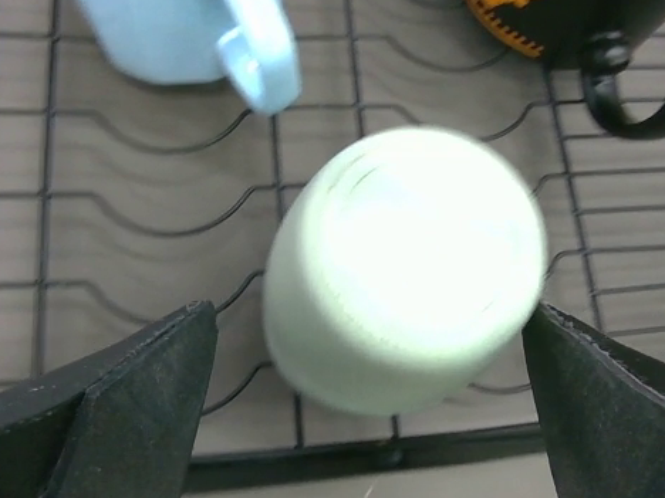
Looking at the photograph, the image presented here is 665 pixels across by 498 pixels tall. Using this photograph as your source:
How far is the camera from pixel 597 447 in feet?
0.319

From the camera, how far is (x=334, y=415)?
8.46 inches

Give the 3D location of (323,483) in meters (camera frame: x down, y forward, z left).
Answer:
(0.092, 0.218, 0.003)

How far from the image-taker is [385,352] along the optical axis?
0.105 meters

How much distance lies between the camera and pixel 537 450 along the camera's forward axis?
0.729ft

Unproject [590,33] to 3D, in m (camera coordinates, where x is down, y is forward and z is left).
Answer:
(-0.087, 0.217, -0.104)

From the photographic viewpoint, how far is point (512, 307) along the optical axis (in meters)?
0.108

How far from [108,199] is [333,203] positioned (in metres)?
0.148

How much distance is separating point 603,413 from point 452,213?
0.151 feet

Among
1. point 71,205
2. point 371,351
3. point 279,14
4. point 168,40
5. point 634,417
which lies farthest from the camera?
point 71,205

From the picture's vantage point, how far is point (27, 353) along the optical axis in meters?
0.210

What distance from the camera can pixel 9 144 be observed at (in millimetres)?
230

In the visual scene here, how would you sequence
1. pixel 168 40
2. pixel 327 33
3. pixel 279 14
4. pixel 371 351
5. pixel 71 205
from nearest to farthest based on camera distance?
pixel 371 351 → pixel 279 14 → pixel 168 40 → pixel 71 205 → pixel 327 33

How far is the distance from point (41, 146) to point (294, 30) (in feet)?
0.387

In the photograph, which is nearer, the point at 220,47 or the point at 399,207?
the point at 399,207

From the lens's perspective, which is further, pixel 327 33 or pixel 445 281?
pixel 327 33

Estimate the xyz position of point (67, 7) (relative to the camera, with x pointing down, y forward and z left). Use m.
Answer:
(-0.107, 0.249, 0.117)

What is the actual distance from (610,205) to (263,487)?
0.192 meters

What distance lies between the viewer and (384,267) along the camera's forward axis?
0.107 metres

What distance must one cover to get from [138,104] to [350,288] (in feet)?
0.567

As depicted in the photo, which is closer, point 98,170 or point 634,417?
point 634,417

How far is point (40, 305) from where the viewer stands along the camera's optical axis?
0.213 meters

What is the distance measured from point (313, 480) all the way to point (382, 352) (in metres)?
0.128
